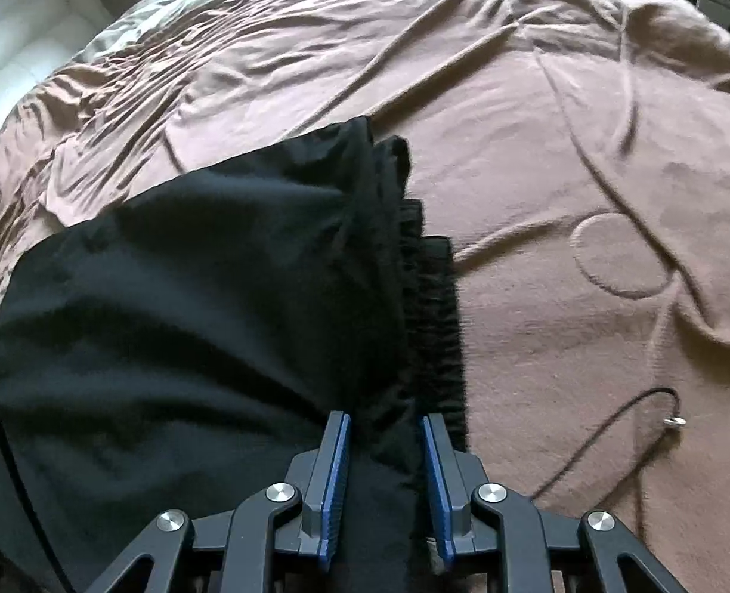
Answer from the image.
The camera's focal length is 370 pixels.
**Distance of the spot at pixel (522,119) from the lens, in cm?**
19.5 cm

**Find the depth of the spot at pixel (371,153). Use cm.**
17.0 cm

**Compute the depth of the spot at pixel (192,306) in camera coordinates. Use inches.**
6.2 in

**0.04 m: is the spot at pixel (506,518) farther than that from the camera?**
Yes

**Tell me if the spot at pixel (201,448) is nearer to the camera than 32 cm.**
Yes

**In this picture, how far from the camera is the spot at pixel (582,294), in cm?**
14.8 cm

